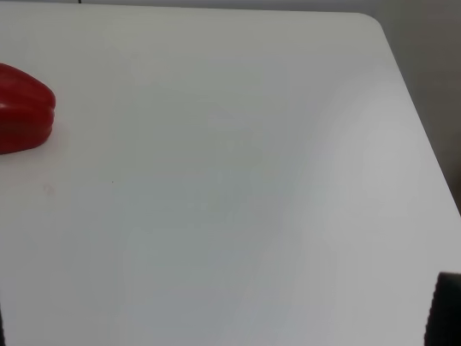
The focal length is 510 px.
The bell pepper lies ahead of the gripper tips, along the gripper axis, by 35cm.
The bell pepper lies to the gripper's left.
